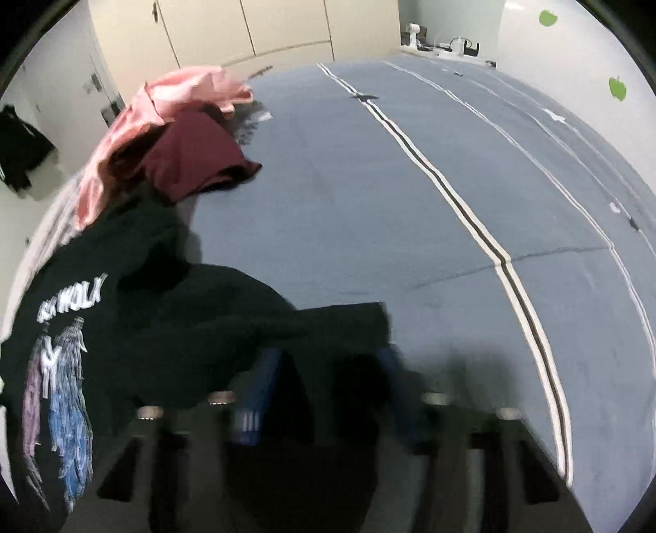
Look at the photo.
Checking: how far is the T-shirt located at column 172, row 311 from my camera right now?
12.9 cm
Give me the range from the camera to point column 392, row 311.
13.9 cm
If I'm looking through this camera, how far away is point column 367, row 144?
24.2 cm
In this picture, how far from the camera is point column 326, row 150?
24.4 cm
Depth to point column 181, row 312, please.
13.0 cm
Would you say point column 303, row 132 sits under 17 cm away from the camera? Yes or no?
no
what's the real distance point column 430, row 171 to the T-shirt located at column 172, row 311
23.6 cm
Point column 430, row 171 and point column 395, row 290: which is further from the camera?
point column 430, row 171
